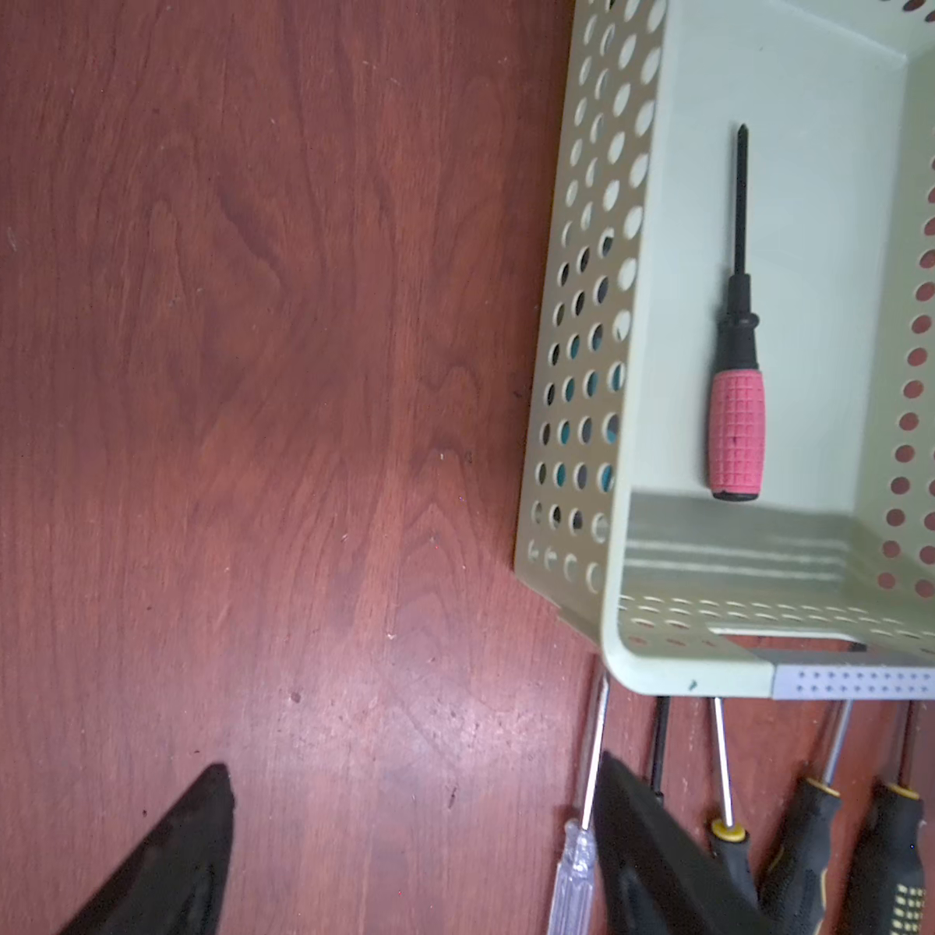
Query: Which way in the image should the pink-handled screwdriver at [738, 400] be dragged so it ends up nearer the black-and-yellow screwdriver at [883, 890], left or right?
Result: right
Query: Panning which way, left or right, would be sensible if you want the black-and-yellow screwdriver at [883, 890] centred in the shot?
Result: right
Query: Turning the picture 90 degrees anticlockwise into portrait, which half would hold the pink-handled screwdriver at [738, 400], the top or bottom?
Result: top
